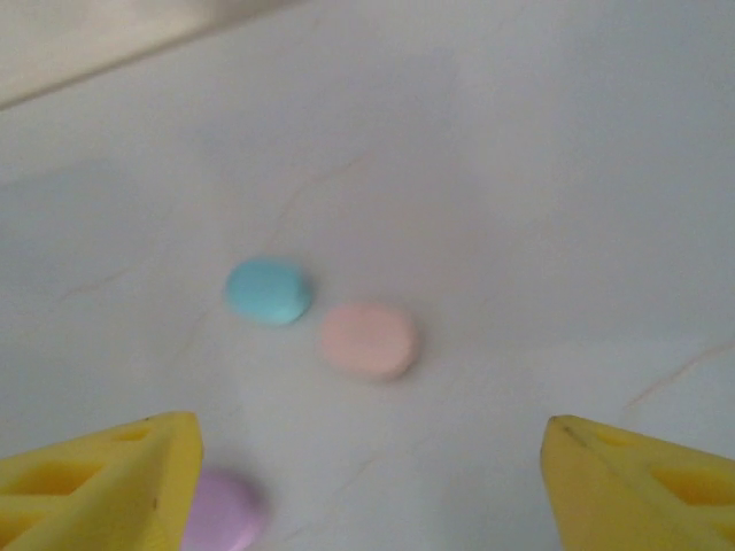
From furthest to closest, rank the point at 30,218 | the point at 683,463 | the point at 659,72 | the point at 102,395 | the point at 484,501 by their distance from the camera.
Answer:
the point at 30,218 > the point at 102,395 > the point at 659,72 > the point at 484,501 > the point at 683,463

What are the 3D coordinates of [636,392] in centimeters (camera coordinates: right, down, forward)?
(13.9, 6.0, 22.6)

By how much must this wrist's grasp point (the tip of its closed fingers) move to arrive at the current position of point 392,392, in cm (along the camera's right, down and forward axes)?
(1.5, 3.6, 17.4)

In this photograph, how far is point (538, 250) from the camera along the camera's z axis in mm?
272

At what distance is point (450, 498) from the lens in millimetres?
235

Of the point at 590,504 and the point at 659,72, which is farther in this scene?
the point at 659,72

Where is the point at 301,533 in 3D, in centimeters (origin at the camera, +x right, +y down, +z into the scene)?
(-3.5, 14.7, 25.3)

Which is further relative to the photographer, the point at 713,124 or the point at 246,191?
the point at 246,191

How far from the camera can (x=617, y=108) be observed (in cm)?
29.1

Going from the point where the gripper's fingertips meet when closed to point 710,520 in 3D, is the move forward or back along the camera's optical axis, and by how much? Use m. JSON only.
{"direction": "back", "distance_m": 0.037}

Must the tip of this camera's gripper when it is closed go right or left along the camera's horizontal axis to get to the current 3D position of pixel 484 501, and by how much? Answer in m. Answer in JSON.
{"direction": "right", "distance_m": 0.060}

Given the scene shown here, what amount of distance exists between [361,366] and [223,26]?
41.7cm

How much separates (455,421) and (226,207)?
24.7 centimetres

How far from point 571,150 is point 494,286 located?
10.5 cm

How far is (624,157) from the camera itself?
27.7 cm

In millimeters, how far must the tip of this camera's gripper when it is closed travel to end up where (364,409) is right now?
182

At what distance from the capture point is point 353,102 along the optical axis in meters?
0.372

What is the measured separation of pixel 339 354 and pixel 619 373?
0.152 metres

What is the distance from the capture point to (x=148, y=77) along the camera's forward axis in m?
0.489

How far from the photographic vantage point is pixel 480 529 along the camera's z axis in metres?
0.225

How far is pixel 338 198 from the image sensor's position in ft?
1.109

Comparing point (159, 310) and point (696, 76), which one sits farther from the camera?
point (159, 310)

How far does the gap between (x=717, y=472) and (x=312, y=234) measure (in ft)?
0.940

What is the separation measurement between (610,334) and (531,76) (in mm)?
195

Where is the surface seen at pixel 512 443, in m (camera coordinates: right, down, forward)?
(0.079, 0.090, 0.236)

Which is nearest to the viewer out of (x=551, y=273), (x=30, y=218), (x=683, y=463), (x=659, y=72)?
(x=683, y=463)

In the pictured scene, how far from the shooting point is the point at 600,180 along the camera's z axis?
277mm
